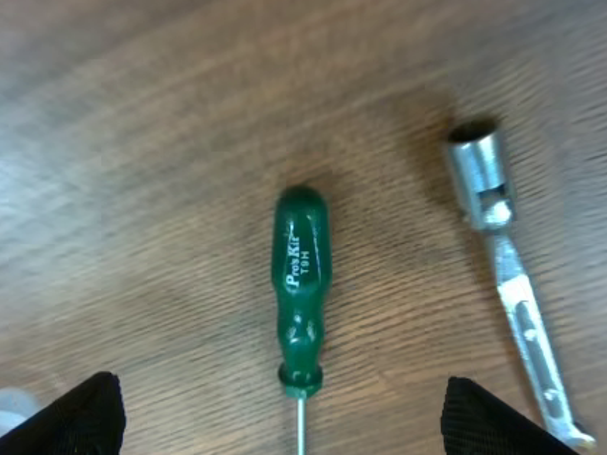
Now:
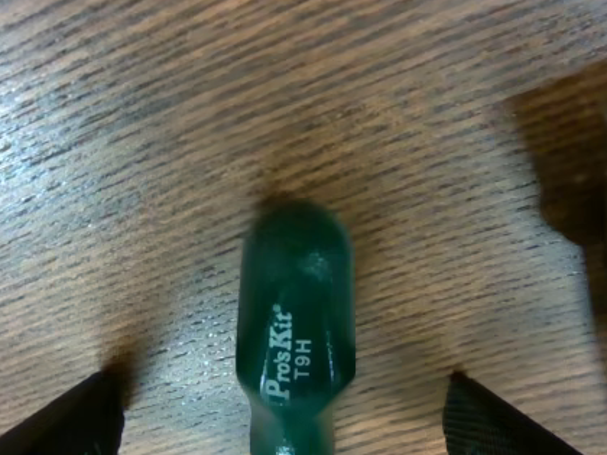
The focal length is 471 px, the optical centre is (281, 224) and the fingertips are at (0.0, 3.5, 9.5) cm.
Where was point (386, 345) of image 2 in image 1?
[353, 274]
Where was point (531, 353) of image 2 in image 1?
[437, 278]
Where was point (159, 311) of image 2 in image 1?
[225, 254]
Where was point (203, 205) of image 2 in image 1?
[251, 192]
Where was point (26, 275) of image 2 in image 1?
[152, 234]
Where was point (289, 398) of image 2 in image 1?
[298, 286]
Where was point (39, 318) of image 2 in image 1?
[157, 261]
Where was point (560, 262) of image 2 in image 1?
[444, 221]
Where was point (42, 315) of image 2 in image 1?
[159, 259]
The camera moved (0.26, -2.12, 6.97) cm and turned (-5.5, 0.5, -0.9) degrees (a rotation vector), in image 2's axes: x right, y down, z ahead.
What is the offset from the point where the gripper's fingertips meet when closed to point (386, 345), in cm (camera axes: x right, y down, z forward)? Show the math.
In image 1: (353, 274)
Lens distortion: small
Without the rotation = (353, 274) rotated by (5.5, -0.5, 0.9) degrees = (348, 230)
Parallax in y = 230 - 345 = -115 px
Pixels from centre = 230 - 224 = 6 px
Depth = (focal length * move down - pixels from centre * move ahead) / parallax = (471 * (-2.12) - 6 * 6.97) / (-115) = (-998.52 - 41.82) / (-115) = -1040.34 / (-115) = 9.0 cm
Right of the camera = (x - centre x) * depth / focal length = (386 - 281) * 9.0 / 471 = 2.0 cm
Down from the camera = (y - centre y) * depth / focal length = (345 - 224) * 9.0 / 471 = 2.3 cm
Offset = (right, down, depth) - fingertips = (2.0, 2.3, 9.0) - (0.0, 3.5, 9.5) = (2.0, -1.2, -0.5) cm
Between the fingers? maybe
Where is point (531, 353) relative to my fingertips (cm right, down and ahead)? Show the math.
In image 1: (437, 278)
Lens distortion: small
Without the rotation = (437, 278) rotated by (5.5, -0.5, 0.9) degrees = (431, 235)
Parallax in y = 235 - 353 = -118 px
Pixels from centre = 235 - 224 = 11 px
Depth = (focal length * move down - pixels from centre * move ahead) / parallax = (471 * (-2.12) - 11 * 6.97) / (-118) = (-998.52 - 76.67) / (-118) = -1075.19 / (-118) = 9.1 cm
Right of the camera = (x - centre x) * depth / focal length = (531 - 281) * 9.1 / 471 = 4.8 cm
Down from the camera = (y - centre y) * depth / focal length = (353 - 224) * 9.1 / 471 = 2.5 cm
Offset = (right, down, depth) - fingertips = (4.8, 2.5, 9.1) - (0.0, 3.5, 9.5) = (4.8, -1.0, -0.4) cm
Between the fingers? maybe
